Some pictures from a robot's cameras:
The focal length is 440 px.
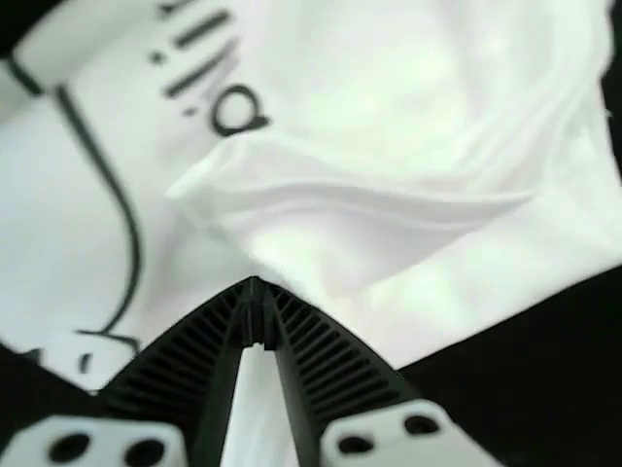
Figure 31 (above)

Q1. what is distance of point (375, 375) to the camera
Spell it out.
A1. Ten centimetres

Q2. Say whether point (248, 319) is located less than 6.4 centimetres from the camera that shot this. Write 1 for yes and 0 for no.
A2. 0

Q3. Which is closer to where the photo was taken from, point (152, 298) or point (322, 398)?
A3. Point (322, 398)

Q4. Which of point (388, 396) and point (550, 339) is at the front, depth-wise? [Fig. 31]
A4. Point (388, 396)

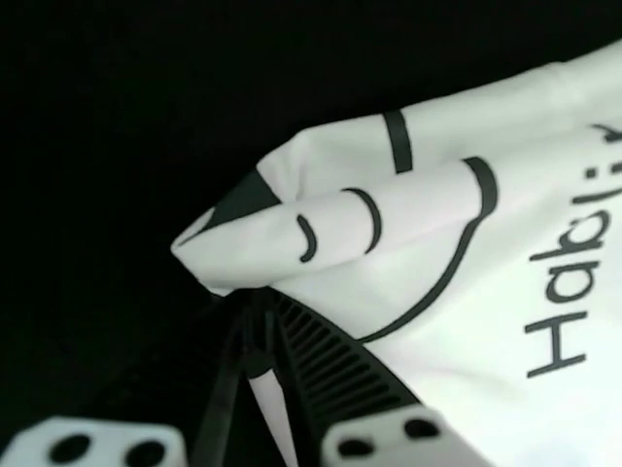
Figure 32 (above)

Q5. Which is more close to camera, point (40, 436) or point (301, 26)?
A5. Point (40, 436)

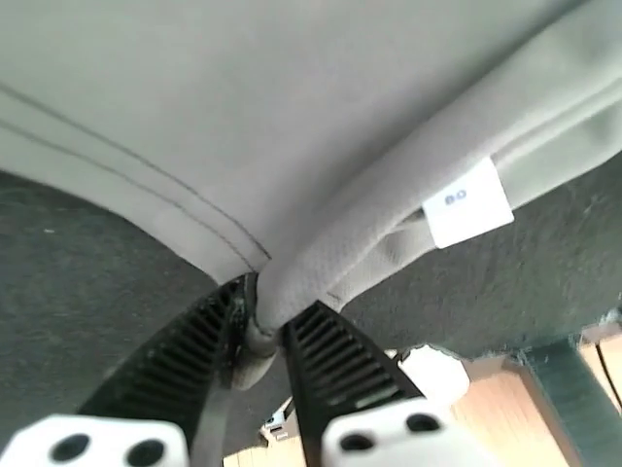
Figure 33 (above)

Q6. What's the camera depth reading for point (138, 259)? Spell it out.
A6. Fifteen centimetres

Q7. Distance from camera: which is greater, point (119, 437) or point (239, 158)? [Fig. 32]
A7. Point (239, 158)

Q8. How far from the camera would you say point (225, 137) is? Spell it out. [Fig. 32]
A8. Twelve centimetres

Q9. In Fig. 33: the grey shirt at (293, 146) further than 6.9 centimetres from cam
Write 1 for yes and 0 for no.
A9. 1

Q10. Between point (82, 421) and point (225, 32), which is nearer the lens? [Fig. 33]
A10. Point (82, 421)

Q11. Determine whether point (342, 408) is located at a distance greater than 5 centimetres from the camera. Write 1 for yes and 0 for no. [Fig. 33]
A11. 1

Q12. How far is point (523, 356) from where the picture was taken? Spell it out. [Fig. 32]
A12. Fifteen centimetres

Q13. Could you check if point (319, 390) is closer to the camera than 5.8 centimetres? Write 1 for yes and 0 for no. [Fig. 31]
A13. 0

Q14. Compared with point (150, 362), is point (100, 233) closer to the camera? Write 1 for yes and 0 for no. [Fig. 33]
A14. 0

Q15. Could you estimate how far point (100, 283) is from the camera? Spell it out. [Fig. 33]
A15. Fifteen centimetres

